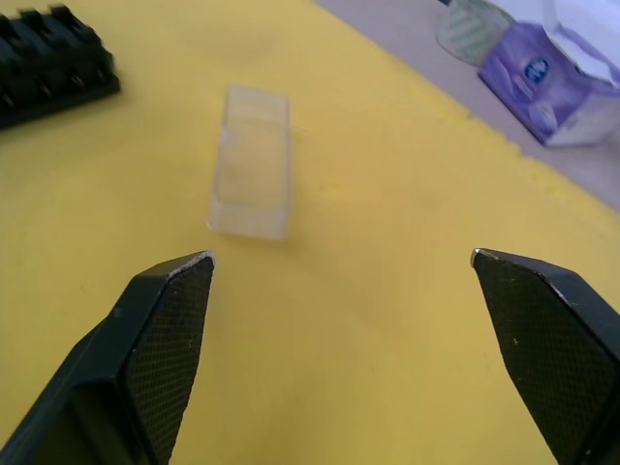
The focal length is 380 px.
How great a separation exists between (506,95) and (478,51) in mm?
80

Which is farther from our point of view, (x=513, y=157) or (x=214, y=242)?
(x=513, y=157)

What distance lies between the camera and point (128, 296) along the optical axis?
68 millimetres

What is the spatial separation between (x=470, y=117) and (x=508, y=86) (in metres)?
0.11

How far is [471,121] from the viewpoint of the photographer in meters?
0.30

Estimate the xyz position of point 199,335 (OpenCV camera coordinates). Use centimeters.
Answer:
(-2.7, 2.4, 9.0)

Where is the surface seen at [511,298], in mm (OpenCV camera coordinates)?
(44, 15, 85)

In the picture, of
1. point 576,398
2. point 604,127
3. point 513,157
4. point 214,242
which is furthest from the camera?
point 604,127

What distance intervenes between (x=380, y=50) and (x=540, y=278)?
31.5 centimetres

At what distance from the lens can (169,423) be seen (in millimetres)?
71

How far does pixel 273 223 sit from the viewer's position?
0.18 meters

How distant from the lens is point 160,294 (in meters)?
0.07

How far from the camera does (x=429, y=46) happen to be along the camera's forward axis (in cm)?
42.2

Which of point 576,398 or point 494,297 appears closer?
point 576,398

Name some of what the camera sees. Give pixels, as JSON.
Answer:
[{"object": "clear cover", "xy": [250, 160]}]

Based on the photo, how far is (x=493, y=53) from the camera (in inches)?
15.33

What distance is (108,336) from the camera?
6.1 centimetres

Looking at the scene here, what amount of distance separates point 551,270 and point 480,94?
0.36m
